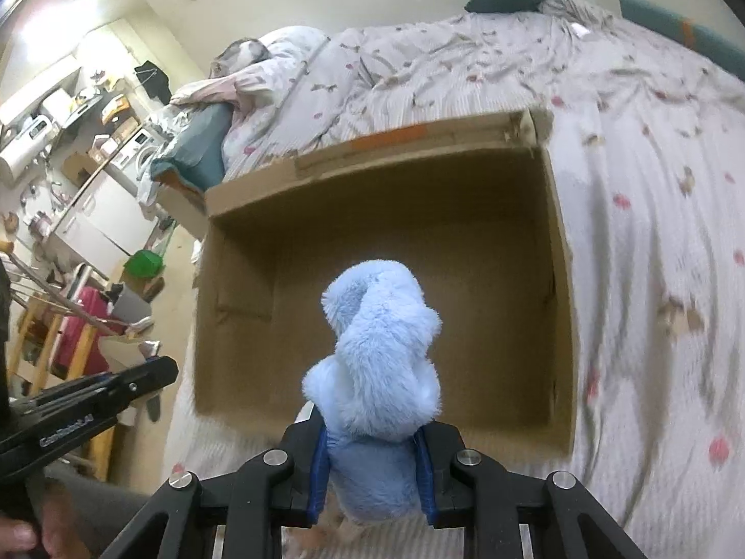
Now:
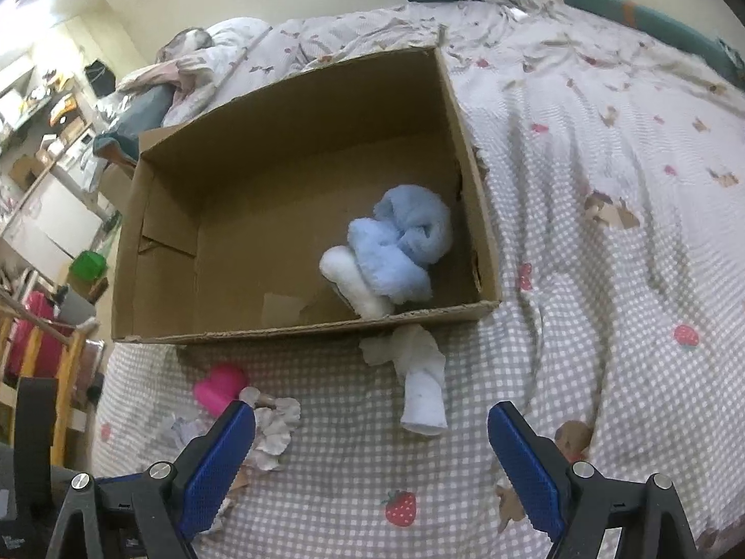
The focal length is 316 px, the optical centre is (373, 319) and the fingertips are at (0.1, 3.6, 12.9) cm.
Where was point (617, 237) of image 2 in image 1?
[682, 346]
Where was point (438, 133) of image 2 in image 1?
[529, 227]
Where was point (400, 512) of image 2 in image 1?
out of view
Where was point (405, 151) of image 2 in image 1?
[493, 237]
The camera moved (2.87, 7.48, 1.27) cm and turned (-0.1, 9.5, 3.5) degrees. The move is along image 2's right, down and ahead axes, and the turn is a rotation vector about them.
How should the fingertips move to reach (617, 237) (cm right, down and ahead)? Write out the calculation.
In image 1: (682, 346)
Lens distortion: too large to triangulate
Depth ~ 18.3 cm
Right of the camera ~ 18.8 cm
Down from the camera ~ -6.3 cm
Offset = (right, down, depth) - fingertips = (18.8, -6.3, 18.3) - (0.1, 3.6, 12.9) = (18.7, -9.9, 5.4) cm
Between the fingers? no
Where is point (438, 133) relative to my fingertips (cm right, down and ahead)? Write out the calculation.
In image 1: (529, 227)
Lens distortion: too large to triangulate
Depth ~ 24.8 cm
Right of the camera ~ 5.9 cm
Down from the camera ~ -17.0 cm
Offset = (right, down, depth) - fingertips = (5.9, -17.0, 24.8) - (0.1, 3.6, 12.9) = (5.8, -20.6, 11.9) cm
Between the fingers? no
